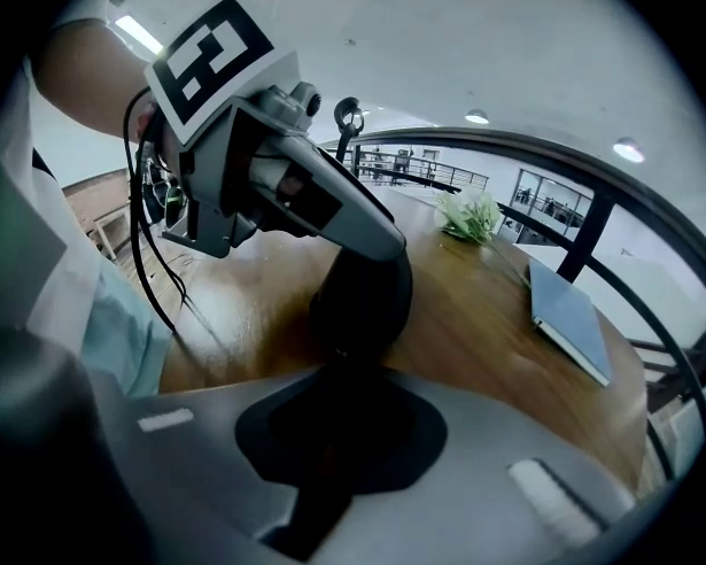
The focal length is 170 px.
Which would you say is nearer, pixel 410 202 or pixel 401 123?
pixel 410 202

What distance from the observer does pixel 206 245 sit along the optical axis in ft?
0.344

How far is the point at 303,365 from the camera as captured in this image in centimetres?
11.2

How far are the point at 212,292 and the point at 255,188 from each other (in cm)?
13.9

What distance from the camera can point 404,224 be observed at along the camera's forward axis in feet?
1.121

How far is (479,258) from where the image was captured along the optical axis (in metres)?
0.250

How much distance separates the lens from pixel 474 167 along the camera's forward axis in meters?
4.231

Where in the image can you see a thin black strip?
[320,500]

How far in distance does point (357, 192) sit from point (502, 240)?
1.394 feet

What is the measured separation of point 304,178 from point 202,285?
183 mm

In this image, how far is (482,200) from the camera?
26.6 centimetres

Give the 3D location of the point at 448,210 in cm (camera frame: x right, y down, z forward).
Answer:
(17.7, -13.2, 28.5)

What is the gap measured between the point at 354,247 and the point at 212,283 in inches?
6.98

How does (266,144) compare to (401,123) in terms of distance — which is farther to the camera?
(401,123)

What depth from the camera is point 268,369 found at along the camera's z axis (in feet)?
0.351

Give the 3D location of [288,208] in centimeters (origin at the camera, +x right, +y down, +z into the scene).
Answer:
(-3.6, -4.1, 8.9)

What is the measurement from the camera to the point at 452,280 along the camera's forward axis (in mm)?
201

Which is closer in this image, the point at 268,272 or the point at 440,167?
the point at 268,272
